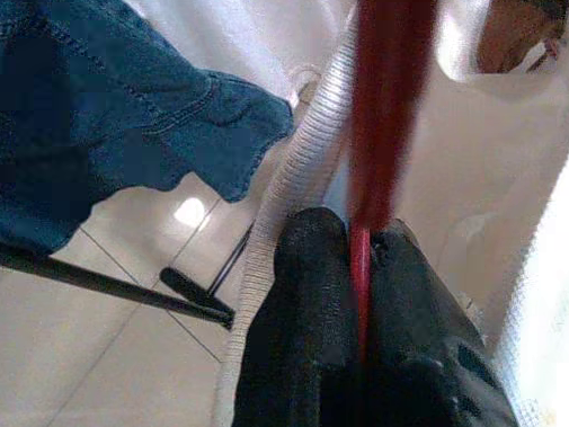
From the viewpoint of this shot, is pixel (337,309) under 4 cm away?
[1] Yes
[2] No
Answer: [2] No
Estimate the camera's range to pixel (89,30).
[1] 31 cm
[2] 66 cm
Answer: [1] 31 cm
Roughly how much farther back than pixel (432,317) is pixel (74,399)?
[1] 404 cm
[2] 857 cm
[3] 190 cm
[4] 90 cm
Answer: [4] 90 cm
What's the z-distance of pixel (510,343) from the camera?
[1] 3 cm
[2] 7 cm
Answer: [2] 7 cm
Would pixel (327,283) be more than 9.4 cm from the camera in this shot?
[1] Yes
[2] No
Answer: [2] No
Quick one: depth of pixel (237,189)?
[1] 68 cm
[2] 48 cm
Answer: [2] 48 cm
